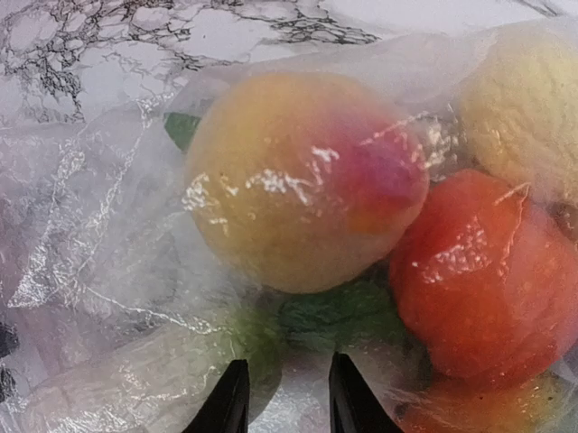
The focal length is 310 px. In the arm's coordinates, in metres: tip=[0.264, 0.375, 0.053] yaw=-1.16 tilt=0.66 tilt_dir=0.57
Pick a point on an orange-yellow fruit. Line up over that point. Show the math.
Orange-yellow fruit: pixel (308, 180)
Where the gripper would land: (298, 342)
Offset right in the image: about 0.007 m
Offset up in the image: about 0.058 m
Image right, in the arm's axes = (cos(yaw), sin(yaw)) = (cos(-1.16), sin(-1.16)) = (0.399, -0.917)
Image up, in the arm's axes = (-sin(yaw), cos(yaw)) = (0.917, 0.399)
Move = offset right * image right + offset up * image up = 0.007 * (0.399, -0.917) + 0.058 * (0.917, 0.399) = (0.056, 0.017) m
Target = tip + move = (0.264, 0.375) + (0.056, 0.017) = (0.320, 0.392) m
Distance to move = sqrt(0.056^2 + 0.017^2) = 0.059 m
Lined up before the move (within 0.02 m)? 0.059 >= 0.02, so no
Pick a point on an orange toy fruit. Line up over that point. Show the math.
Orange toy fruit: pixel (484, 268)
Where the gripper would land: (298, 342)
Offset right in the image: about 0.065 m
Offset up in the image: about 0.031 m
Image right, in the arm's axes = (cos(yaw), sin(yaw)) = (cos(-1.16), sin(-1.16)) = (0.399, -0.917)
Image up, in the arm's axes = (-sin(yaw), cos(yaw)) = (0.917, 0.399)
Move = offset right * image right + offset up * image up = 0.065 * (0.399, -0.917) + 0.031 * (0.917, 0.399) = (0.054, -0.047) m
Target = tip + move = (0.264, 0.375) + (0.054, -0.047) = (0.318, 0.328) m
Distance to move = sqrt(0.054^2 + (-0.047)^2) = 0.072 m
Lined up before the move (within 0.02 m)? 0.072 >= 0.02, so no
